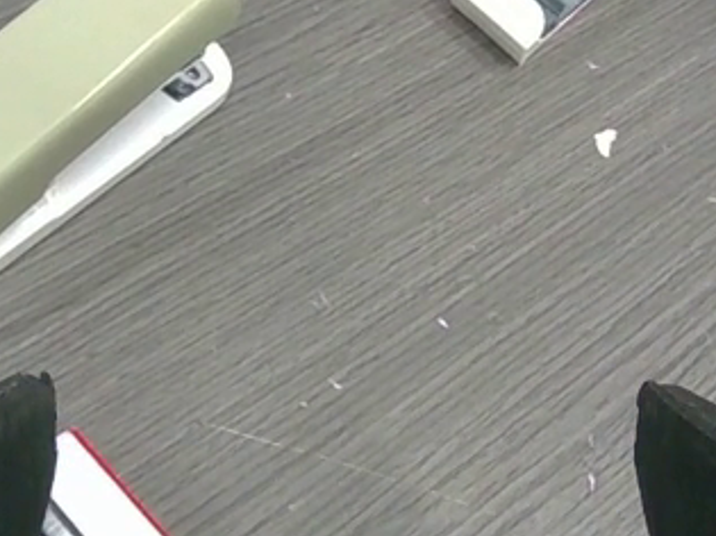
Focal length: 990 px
Say whether point (369, 371) sits closer to the lens than point (426, 64) does. Return a boolean.
Answer: true
Say whether point (317, 523) sits closer to the lens than point (658, 121) does. Return a boolean.
Answer: true
How far away does point (362, 98) sit from the point where this was shot?
Answer: around 28.5 cm
Report the depth value at point (655, 82).
Answer: around 31.3 cm
What is the distance between the camera and point (594, 114)?
Answer: around 30.2 cm
What's the straight distance from point (655, 82) over to point (658, 121)?
Answer: around 1.5 cm
